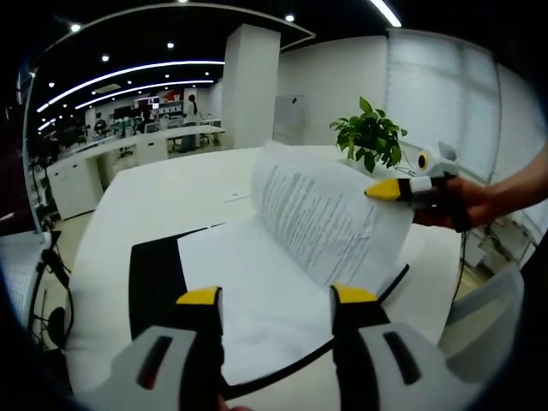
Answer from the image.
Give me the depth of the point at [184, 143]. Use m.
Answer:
That's 4.134m.
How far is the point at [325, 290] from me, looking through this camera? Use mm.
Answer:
About 246mm from the camera.
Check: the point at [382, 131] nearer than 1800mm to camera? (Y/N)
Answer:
Y
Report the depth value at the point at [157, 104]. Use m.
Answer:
Roughly 3.524m.
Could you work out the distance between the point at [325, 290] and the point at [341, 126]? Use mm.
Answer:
Roughly 868mm in a straight line.
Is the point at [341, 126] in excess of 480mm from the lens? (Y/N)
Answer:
Y
